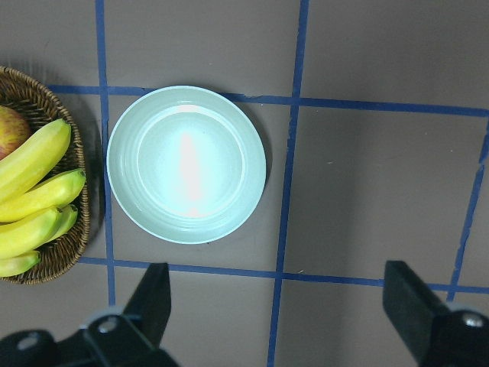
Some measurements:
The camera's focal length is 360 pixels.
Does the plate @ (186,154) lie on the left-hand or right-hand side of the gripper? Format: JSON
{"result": "left"}
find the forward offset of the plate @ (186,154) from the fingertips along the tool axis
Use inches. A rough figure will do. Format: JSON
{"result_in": 12}
